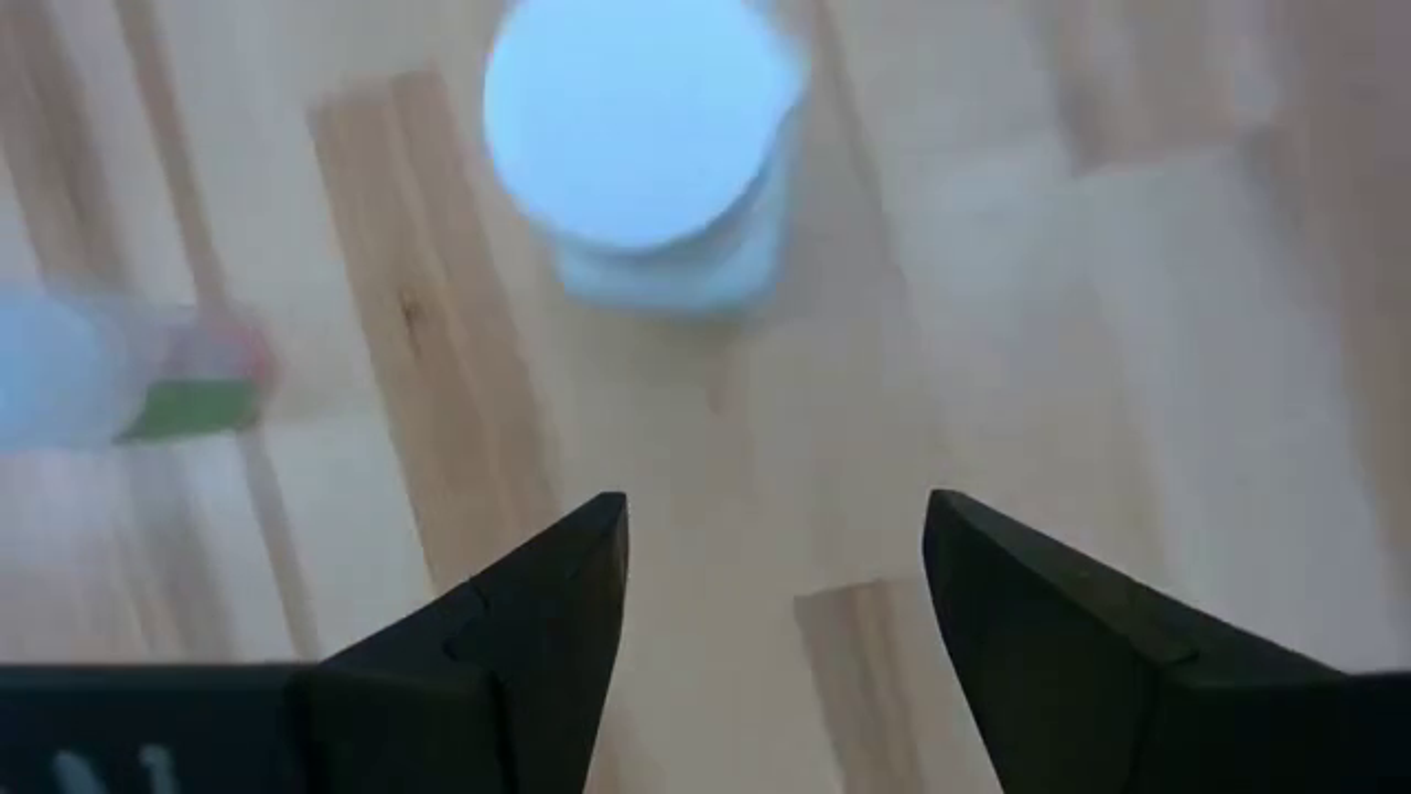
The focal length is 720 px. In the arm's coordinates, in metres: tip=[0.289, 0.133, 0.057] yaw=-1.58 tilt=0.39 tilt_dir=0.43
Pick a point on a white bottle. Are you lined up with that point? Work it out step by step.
White bottle: at (642, 144)
Going straight down, the gripper lands at: (805, 477)
Offset right in the image ~ -0.016 m
Offset up in the image ~ 0.052 m
Image right, in the arm's axes = (cos(yaw), sin(yaw)) = (cos(-1.58), sin(-1.58)) = (-0.009, -1.000)
Image up, in the arm's axes = (-sin(yaw), cos(yaw)) = (1.000, -0.009)
Move = offset right * image right + offset up * image up = -0.016 * (-0.009, -1.000) + 0.052 * (1.000, -0.009) = (0.052, 0.016) m
New position = tip + move = (0.289, 0.133) + (0.052, 0.016) = (0.341, 0.149) m
Distance to move = sqrt(0.052**2 + 0.016**2) = 0.054 m
Lined up (within 0.02 m)? 0.054 >= 0.02, so no
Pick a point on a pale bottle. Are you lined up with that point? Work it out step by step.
Pale bottle: at (111, 371)
Going straight down, the gripper lands at: (805, 477)
Offset right in the image ~ -0.138 m
Offset up in the image ~ 0.025 m
Image right, in the arm's axes = (cos(yaw), sin(yaw)) = (cos(-1.58), sin(-1.58)) = (-0.009, -1.000)
Image up, in the arm's axes = (-sin(yaw), cos(yaw)) = (1.000, -0.009)
Move = offset right * image right + offset up * image up = -0.138 * (-0.009, -1.000) + 0.025 * (1.000, -0.009) = (0.026, 0.138) m
New position = tip + move = (0.289, 0.133) + (0.026, 0.138) = (0.315, 0.271) m
Distance to move = sqrt(0.026**2 + 0.138**2) = 0.140 m
Lined up (within 0.02 m)? 0.140 >= 0.02, so no
